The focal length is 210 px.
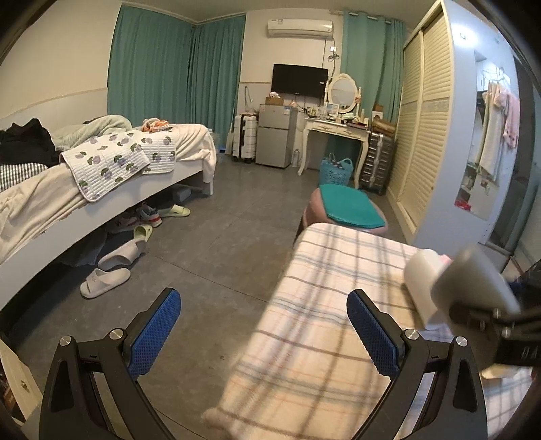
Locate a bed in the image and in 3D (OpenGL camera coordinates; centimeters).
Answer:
(101,169), at (-73.6, 28.4, -71.0)

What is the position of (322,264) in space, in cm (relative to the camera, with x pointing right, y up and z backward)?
(9.0, -4.8, -30.2)

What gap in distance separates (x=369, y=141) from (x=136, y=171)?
87.76 inches

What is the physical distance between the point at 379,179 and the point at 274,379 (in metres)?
2.481

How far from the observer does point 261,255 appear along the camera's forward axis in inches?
43.94

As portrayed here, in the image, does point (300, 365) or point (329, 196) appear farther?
point (329, 196)

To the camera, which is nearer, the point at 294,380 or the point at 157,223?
the point at 294,380

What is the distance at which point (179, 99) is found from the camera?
2.736 meters

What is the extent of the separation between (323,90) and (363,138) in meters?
0.874

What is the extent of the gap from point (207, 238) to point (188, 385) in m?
0.836

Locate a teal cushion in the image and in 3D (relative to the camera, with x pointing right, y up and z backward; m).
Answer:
(348, 210), at (0.253, 0.063, -0.575)

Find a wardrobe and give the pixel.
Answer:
[426,118]

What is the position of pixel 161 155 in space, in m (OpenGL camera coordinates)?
(-0.586, 0.443, -1.044)

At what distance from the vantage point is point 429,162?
1110mm

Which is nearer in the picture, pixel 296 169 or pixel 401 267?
pixel 401 267

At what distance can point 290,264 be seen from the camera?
301mm

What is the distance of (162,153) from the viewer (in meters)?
1.043

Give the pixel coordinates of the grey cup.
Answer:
(473,284)

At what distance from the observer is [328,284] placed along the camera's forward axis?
0.876ft

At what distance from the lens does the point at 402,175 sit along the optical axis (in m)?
1.740

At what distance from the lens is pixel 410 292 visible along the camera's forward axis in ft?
0.762
